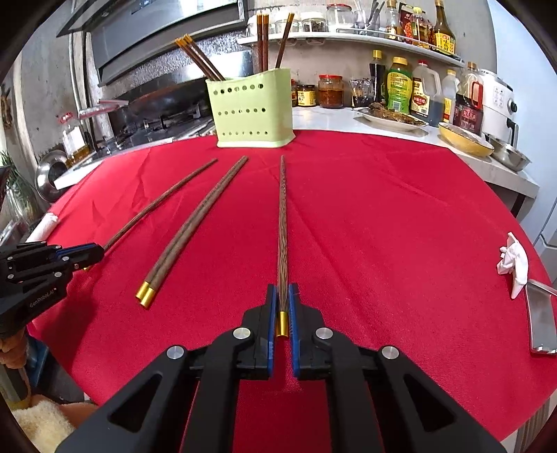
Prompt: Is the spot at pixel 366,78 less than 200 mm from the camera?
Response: No.

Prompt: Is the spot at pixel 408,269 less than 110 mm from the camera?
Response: No.

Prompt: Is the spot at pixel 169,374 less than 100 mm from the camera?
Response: Yes.

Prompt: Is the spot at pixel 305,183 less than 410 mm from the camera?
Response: Yes.

